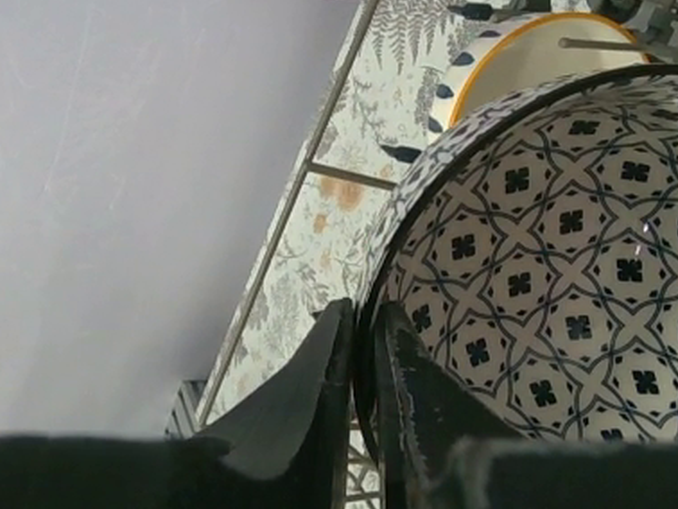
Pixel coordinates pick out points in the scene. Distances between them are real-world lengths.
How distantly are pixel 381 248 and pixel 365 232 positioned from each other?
1.529ft

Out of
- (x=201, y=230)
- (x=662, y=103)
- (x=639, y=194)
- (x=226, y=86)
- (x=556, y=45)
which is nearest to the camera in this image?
(x=662, y=103)

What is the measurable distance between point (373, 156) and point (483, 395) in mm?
434

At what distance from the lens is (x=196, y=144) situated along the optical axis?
729 millimetres

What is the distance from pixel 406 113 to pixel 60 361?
0.50 m

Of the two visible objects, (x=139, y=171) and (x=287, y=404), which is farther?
(x=139, y=171)

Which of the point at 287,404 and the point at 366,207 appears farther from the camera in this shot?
the point at 366,207

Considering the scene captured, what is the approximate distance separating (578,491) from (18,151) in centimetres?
71.3

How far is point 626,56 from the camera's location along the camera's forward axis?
30.2cm

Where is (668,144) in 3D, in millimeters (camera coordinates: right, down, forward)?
(79, -26, 164)

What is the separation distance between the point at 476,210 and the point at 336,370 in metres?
0.09

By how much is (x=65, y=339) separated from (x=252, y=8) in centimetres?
41.9

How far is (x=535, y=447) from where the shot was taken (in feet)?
0.11

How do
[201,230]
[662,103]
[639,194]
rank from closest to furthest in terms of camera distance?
1. [662,103]
2. [639,194]
3. [201,230]

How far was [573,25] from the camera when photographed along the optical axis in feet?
0.94

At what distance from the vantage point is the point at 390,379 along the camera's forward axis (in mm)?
95

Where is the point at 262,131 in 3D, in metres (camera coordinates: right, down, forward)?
(-0.081, -0.132, 0.749)

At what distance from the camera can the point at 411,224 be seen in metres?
0.13

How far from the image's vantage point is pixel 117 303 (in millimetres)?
800

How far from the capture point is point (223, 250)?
0.81 m

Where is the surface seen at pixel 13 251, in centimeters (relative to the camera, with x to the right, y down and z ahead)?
(-32.6, -0.3, 71.7)

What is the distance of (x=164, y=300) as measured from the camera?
82.2 centimetres

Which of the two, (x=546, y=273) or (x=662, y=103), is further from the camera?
(x=546, y=273)
